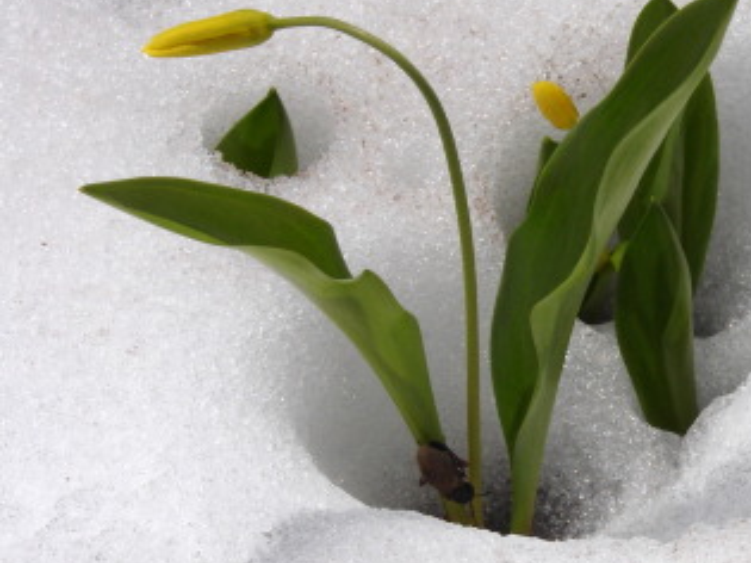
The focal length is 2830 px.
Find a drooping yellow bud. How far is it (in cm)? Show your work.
Pixel: (213, 34)
Endpoints: (144, 48), (270, 22)
Size in the image = √((270 - 144)² + (48 - 22)²) = 129 px
True size ≈ 3.0 cm
Distance from the camera = focal length · true size / size in the image = 2830 · 3.0 / 129 = 65.8 cm
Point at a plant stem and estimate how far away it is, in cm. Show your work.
Pixel: (458, 220)
Endpoints: (382, 39), (482, 521)
Size in the image = √((482 - 382)² + (521 - 39)²) = 492 px
True size ≈ 12.9 cm
Distance from the camera = focal length · true size / size in the image = 2830 · 12.9 / 492 = 74.2 cm
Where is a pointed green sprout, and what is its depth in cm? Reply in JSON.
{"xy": [582, 227], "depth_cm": 73.0}
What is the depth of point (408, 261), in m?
0.794
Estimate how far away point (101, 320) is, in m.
0.765
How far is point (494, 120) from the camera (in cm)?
83.5
